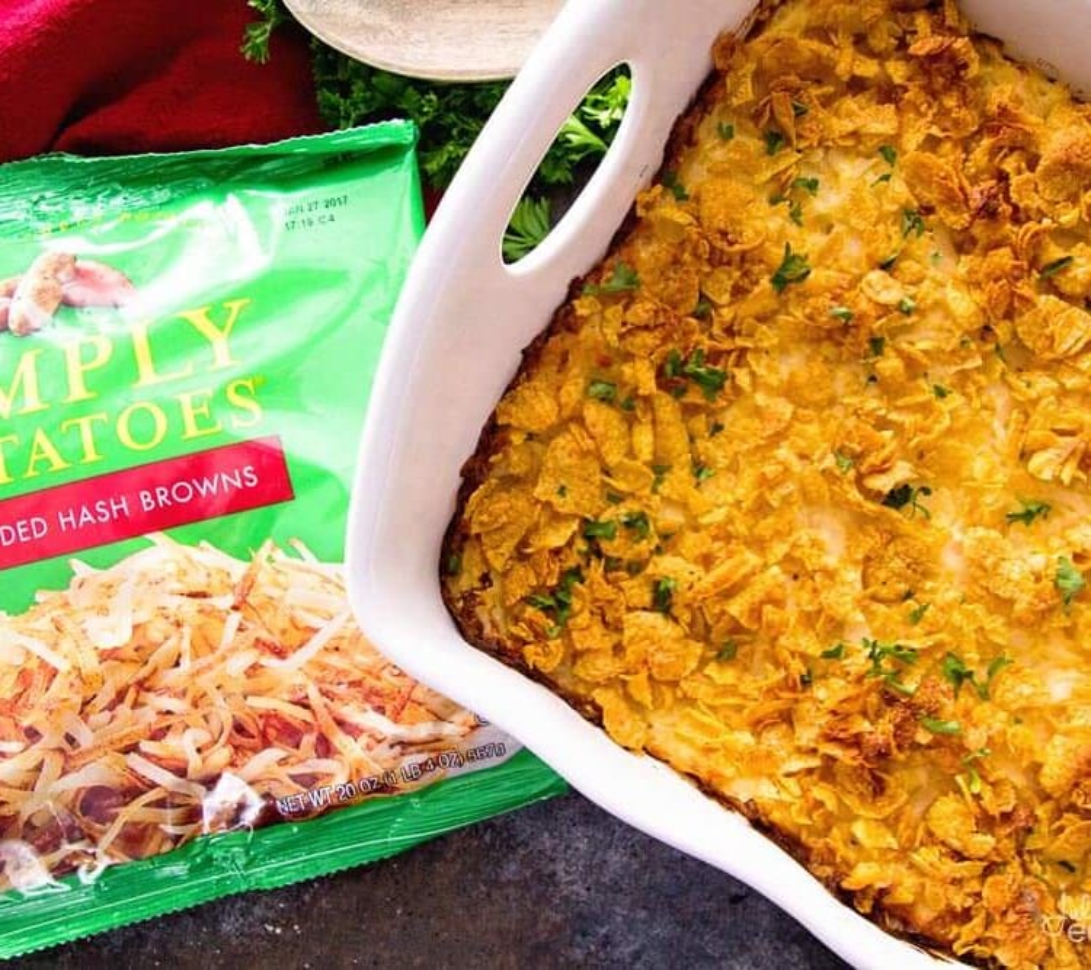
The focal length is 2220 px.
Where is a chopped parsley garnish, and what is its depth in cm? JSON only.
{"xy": [557, 599], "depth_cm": 66.1}
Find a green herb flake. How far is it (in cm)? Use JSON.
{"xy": [696, 371], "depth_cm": 65.9}
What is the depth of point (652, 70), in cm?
64.5
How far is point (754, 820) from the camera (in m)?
0.644
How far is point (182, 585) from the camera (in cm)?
74.5
